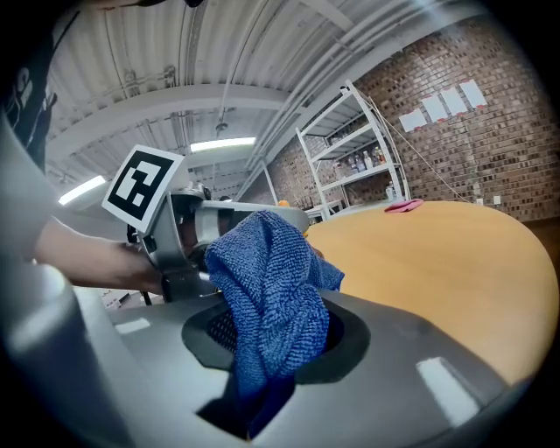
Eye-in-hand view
Is the camera more than 7.2 meters away from the spot at (283, 163)? -> no
Is the camera more than 2 meters away from the spot at (381, 161)? -> no
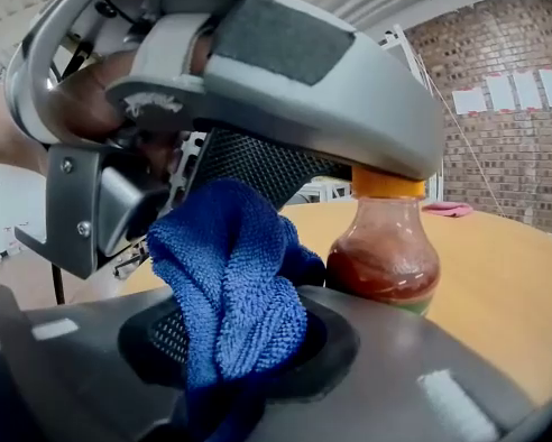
Is the camera more than 5 meters away from the spot at (347, 189)? -> no
Is the camera more than 3 meters away from the spot at (316, 194)? -> no
